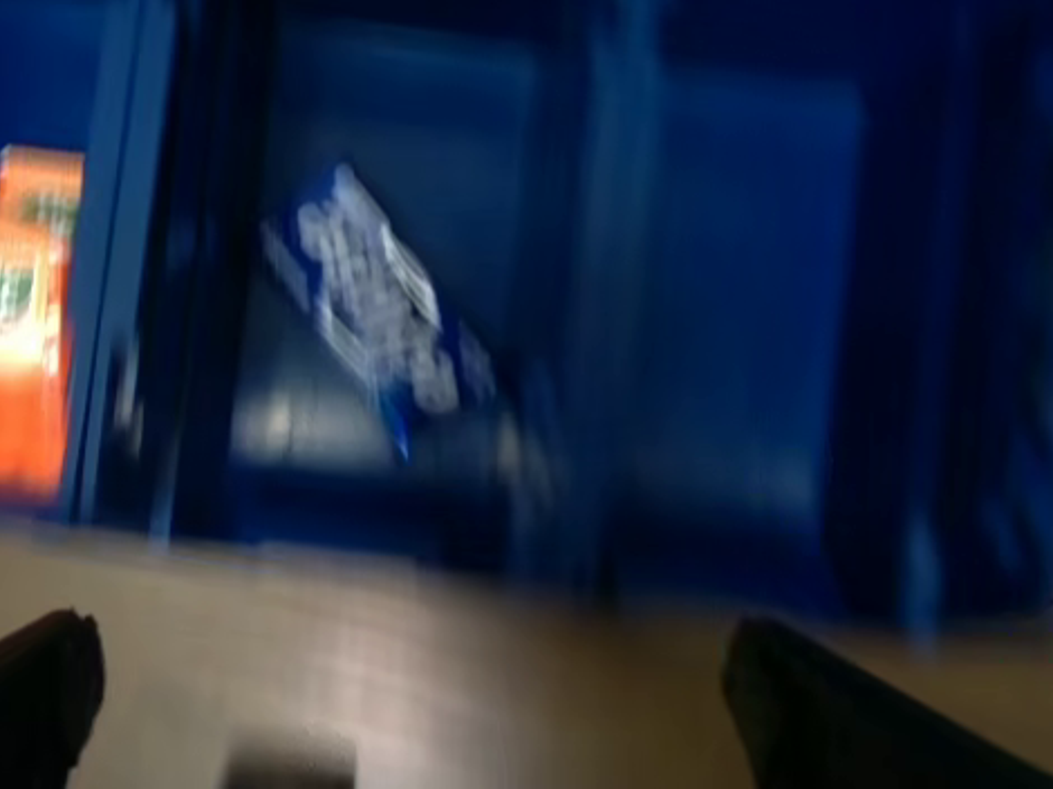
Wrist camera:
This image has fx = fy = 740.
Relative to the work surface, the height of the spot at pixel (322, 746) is 0 centimeters.
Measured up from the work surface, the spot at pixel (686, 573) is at 3 centimeters.
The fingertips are 13 centimeters off the work surface.
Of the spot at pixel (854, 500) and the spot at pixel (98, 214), the spot at pixel (98, 214) is higher.
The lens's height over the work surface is 23 centimeters.
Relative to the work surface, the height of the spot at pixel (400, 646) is 0 centimeters.
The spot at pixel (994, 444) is 7 centimeters above the work surface.
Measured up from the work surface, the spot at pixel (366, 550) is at 3 centimeters.
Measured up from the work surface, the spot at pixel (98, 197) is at 8 centimeters.
